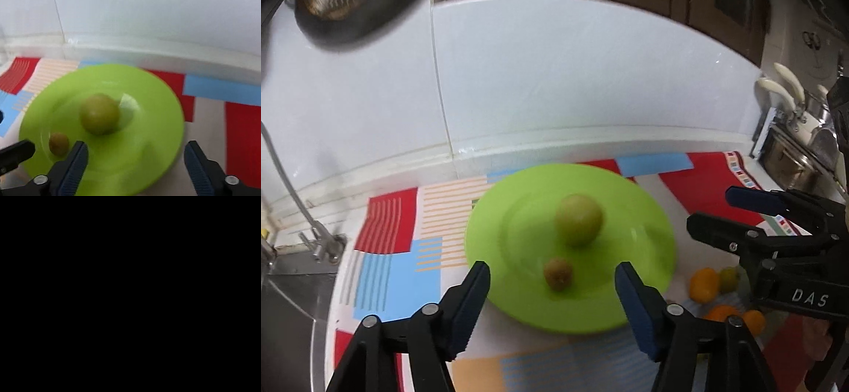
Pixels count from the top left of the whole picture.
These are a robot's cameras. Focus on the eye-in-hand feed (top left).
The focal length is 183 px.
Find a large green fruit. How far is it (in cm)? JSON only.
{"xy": [100, 114], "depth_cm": 20.9}
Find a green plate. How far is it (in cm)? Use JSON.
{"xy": [151, 151], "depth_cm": 19.6}
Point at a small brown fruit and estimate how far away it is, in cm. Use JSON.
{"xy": [58, 143], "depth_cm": 19.3}
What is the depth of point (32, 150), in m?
0.128
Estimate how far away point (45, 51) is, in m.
0.340
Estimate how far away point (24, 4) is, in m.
0.285
